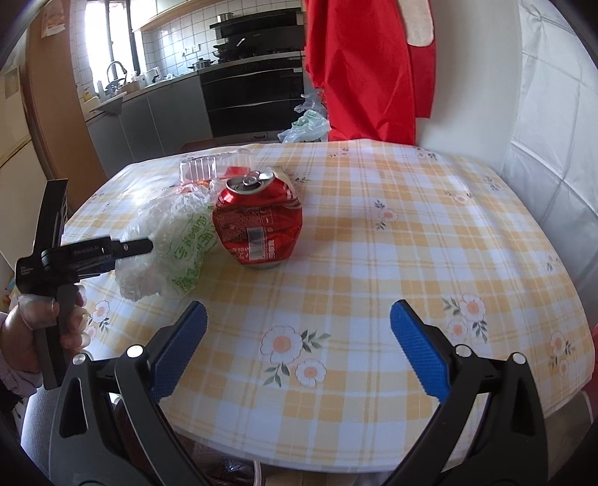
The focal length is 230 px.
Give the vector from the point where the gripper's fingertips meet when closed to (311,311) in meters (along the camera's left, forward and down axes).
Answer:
(-0.011, 0.092, 0.035)

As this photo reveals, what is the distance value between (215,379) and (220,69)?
2095 mm

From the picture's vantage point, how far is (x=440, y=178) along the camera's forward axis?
0.388 metres

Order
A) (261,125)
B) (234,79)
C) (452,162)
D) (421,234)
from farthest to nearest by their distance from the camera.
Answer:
(261,125) > (234,79) > (452,162) > (421,234)

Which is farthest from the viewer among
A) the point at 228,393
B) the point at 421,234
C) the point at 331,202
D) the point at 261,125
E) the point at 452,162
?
the point at 261,125

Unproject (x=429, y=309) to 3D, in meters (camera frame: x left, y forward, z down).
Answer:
(-0.137, 0.207, 0.073)

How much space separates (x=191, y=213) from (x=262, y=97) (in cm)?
182.0

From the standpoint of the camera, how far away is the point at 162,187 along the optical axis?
1.470 feet

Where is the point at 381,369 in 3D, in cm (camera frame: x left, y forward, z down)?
(-7.2, 17.1, 11.5)

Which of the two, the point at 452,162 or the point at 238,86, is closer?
the point at 452,162

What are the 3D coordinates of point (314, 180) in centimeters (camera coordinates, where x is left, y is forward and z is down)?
(-2.7, 40.1, -10.4)

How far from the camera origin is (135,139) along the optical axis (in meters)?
1.280

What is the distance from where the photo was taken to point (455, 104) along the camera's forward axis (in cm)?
38.9

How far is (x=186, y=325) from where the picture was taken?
3.38 inches

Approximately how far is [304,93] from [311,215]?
67.04 inches

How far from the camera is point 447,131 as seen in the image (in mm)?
442

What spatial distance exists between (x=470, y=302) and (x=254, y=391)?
0.245 meters

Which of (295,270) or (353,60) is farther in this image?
(353,60)

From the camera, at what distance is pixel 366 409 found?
14.7cm

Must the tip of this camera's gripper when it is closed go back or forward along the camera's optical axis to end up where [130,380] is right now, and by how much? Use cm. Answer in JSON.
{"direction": "back", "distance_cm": 8.2}

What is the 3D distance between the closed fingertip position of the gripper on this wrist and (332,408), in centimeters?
10.9

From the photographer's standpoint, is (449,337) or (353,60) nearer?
(449,337)

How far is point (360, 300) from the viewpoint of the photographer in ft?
0.740

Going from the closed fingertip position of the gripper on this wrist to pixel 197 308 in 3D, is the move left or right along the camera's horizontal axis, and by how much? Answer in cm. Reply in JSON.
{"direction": "left", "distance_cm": 4.9}

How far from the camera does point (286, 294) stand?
239 millimetres

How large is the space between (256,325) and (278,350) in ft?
0.115

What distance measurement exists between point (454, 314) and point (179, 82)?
7.714 feet
